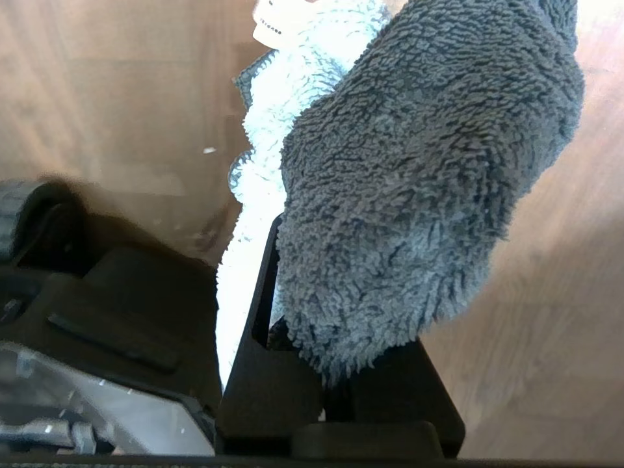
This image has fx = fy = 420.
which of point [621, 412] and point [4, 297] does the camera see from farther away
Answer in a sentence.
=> From the camera's viewpoint, the farther of point [621, 412] and point [4, 297] is point [621, 412].
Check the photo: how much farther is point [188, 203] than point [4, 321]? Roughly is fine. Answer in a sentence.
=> Behind point [4, 321], at a greater camera distance, sits point [188, 203], by 17cm.
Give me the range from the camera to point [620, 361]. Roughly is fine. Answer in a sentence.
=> Point [620, 361] lies at roughly 61cm from the camera.
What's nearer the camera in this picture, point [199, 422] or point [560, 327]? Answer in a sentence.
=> Comparing how far point [199, 422] and point [560, 327] are from the camera, the nearer is point [199, 422].
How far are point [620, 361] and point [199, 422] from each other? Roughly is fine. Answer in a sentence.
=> The estimated distance from point [199, 422] to point [620, 361] is 60cm.
